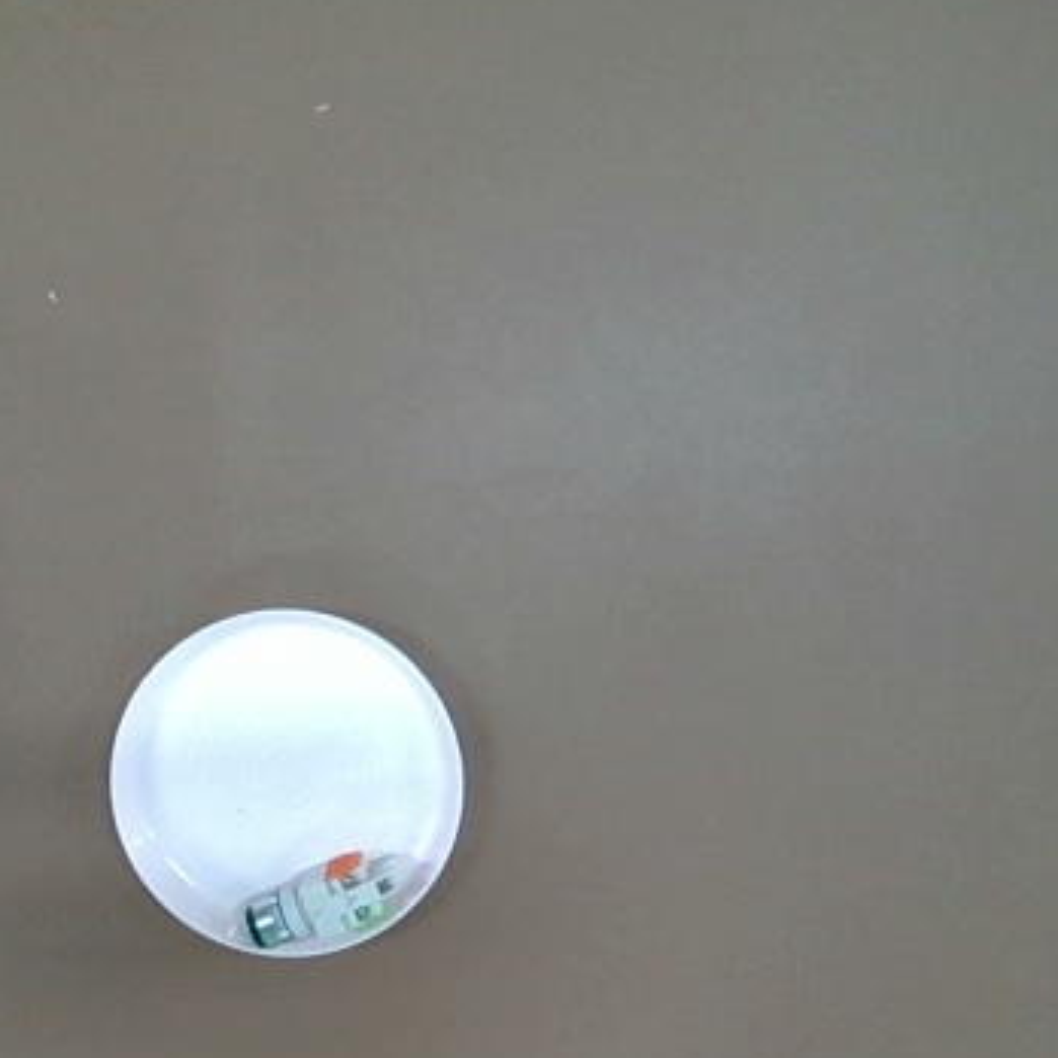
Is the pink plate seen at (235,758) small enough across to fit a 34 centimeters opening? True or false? True
